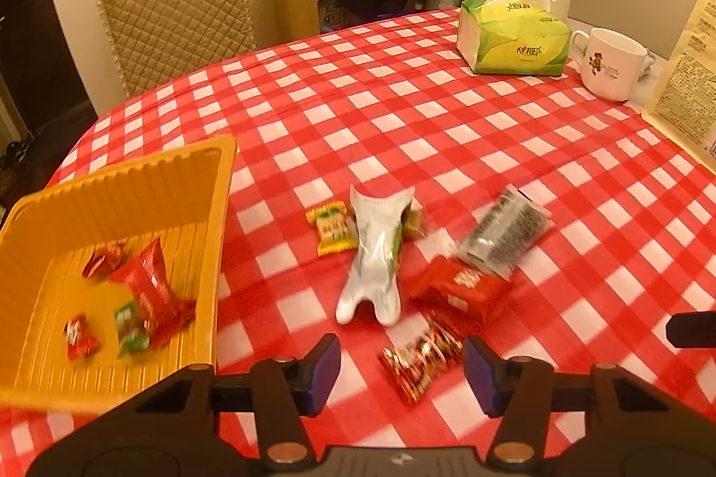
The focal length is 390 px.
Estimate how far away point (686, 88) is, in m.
0.361
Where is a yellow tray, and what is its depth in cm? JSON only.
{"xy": [168, 190], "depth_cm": 27.6}
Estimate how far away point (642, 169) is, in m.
0.355
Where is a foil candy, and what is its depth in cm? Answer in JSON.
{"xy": [421, 363], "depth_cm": 21.9}
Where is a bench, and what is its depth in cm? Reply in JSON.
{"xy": [515, 154], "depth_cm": 35.9}
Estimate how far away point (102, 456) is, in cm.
4.6
